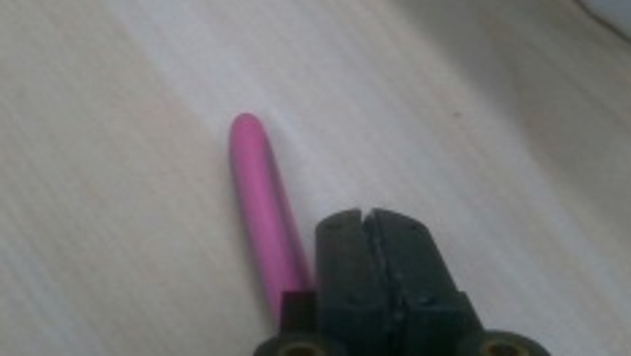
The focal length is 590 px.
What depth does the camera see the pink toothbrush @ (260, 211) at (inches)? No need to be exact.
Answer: About 5 in.
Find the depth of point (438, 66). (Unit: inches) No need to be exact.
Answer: About 5 in.
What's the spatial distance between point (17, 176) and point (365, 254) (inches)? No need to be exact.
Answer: About 3 in.
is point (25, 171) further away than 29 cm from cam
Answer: No.
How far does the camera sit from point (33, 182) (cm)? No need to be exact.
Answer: About 12 cm.
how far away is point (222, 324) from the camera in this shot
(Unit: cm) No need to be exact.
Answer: About 12 cm.
